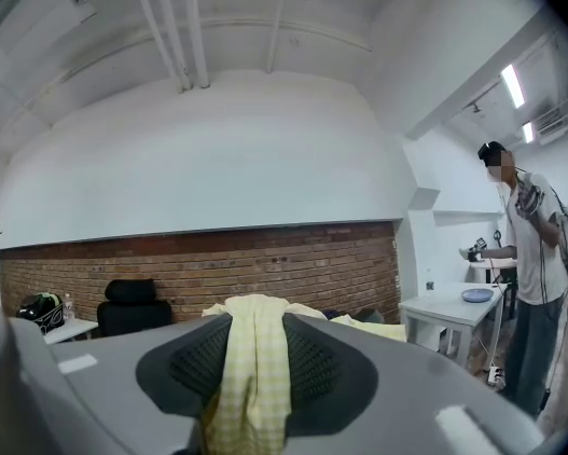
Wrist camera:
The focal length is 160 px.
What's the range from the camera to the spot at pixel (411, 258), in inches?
49.5

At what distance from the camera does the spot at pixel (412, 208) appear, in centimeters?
130.6

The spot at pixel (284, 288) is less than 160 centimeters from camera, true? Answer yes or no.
yes

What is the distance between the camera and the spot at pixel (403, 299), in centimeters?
127.2

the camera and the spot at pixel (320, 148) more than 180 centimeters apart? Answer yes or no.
no

